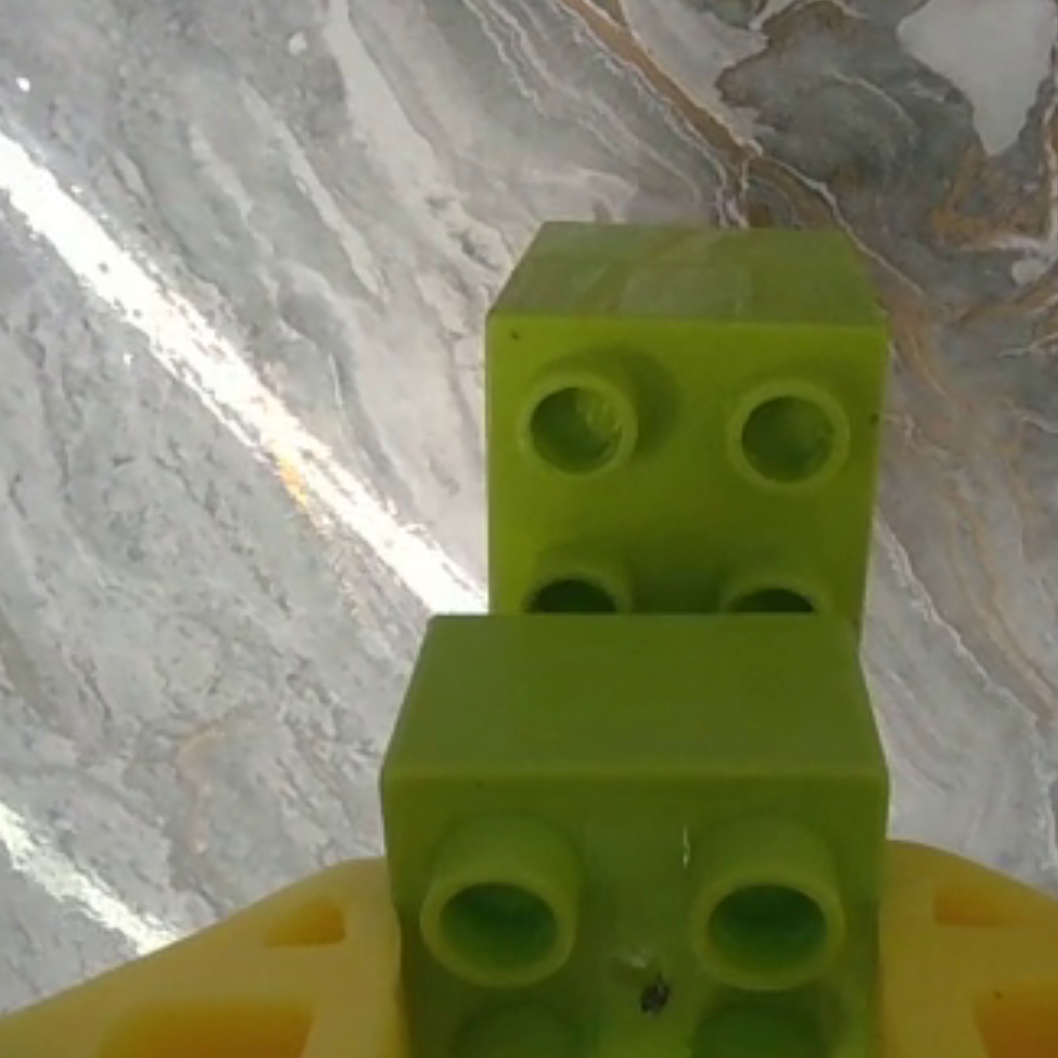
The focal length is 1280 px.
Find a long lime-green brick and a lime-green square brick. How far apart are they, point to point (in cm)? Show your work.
Long lime-green brick: at (642, 734), depth: about 8.3 cm
Lime-green square brick: at (636, 805), depth: about 8.0 cm
Gap across the image: about 0.4 cm
Depth gap = 8.3 - 8.0 = 0.3 cm
Distance = sqrt(gap across the image^2 + depth gap^2) = sqrt(0.4^2 + 0.3^2) = 0.5 cm
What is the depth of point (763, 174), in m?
0.17
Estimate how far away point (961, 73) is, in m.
0.16
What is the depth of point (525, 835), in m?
0.08
